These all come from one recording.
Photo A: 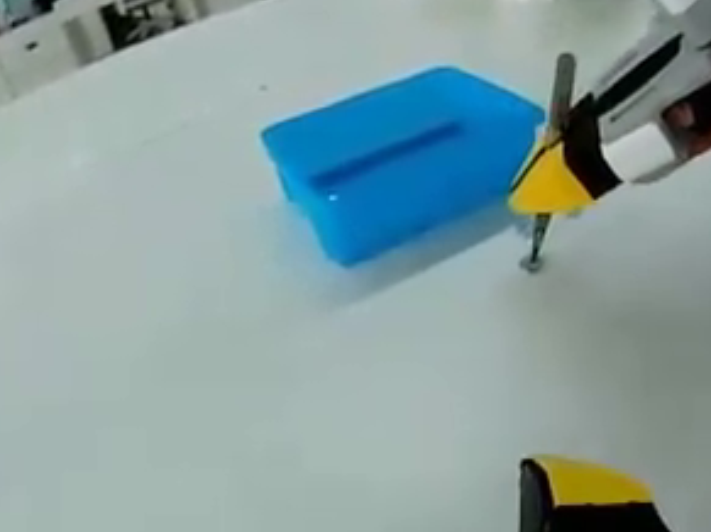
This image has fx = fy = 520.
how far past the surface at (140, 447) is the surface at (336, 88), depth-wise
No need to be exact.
I'd say 30 cm.

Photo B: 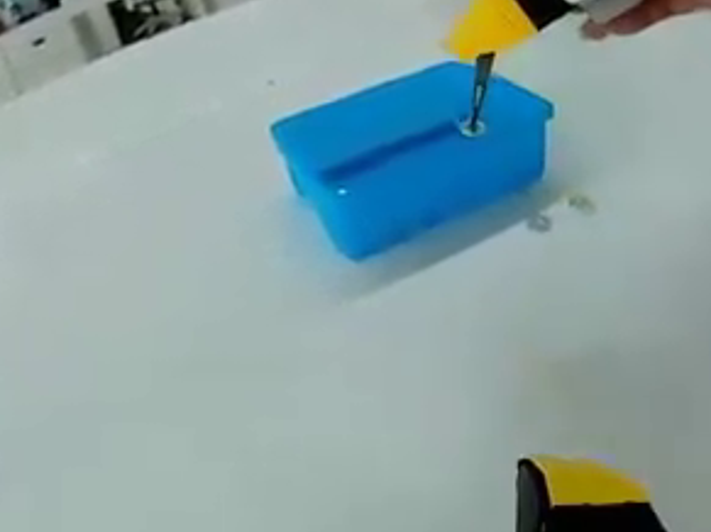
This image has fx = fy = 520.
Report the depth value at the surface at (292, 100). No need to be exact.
That's 52 cm.

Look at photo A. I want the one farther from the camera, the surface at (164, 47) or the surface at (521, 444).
The surface at (164, 47) is further.

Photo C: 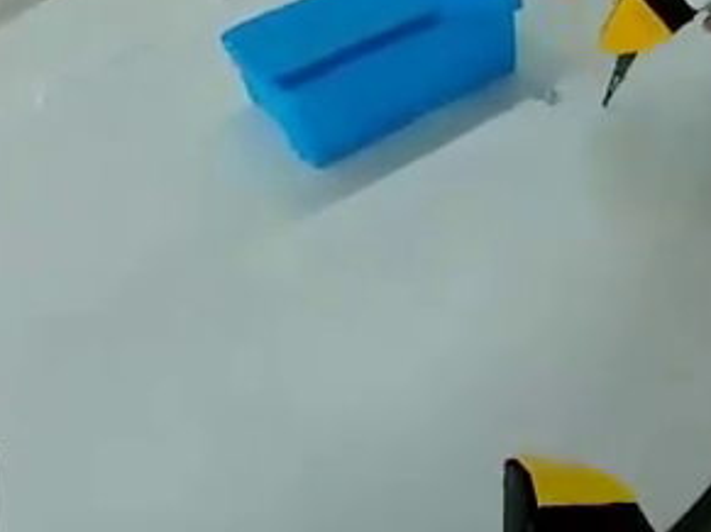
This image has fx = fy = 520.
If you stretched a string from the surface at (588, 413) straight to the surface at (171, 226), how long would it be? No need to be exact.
~24 cm

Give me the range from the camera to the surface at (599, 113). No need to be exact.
Roughly 27 cm.

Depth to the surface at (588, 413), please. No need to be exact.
18 cm, roughly.

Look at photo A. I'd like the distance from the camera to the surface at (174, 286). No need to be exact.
Estimated at 33 cm.

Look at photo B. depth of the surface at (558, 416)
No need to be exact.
Maybe 22 cm.

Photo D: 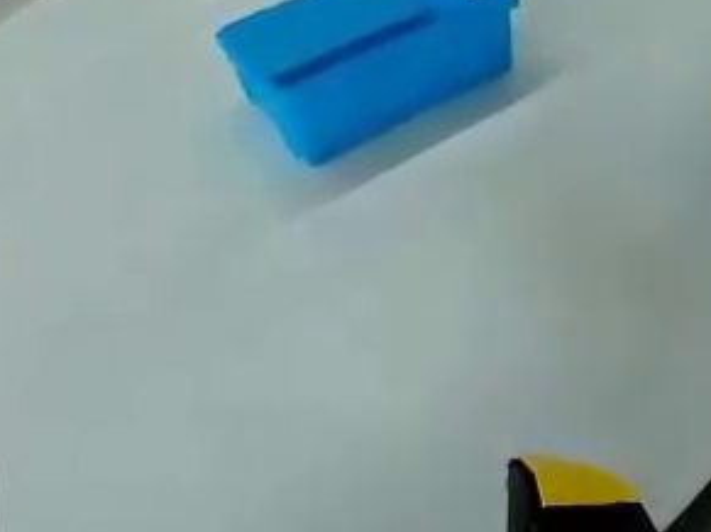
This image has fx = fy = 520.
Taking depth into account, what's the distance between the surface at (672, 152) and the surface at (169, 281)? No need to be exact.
It's about 28 cm.

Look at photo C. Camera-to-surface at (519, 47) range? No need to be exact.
Depth: 33 cm.

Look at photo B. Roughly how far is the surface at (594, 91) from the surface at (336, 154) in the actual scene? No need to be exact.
Straight line: 26 cm.

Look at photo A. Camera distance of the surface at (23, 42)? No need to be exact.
Roughly 184 cm.

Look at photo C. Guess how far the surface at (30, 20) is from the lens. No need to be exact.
About 71 cm.

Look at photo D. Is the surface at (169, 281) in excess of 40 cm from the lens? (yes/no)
No.

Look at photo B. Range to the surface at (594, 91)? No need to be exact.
Its depth is about 42 cm.

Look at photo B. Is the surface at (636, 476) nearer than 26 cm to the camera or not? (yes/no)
Yes.

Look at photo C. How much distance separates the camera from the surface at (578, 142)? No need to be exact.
Roughly 26 cm from the viewpoint.

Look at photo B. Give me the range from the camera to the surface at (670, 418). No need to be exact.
20 cm from the camera.

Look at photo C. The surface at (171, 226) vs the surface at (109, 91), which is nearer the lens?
Looks like the surface at (171, 226).

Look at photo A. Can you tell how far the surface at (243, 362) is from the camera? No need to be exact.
Estimated at 27 cm.

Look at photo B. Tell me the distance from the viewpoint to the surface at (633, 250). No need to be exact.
I'd say 28 cm.

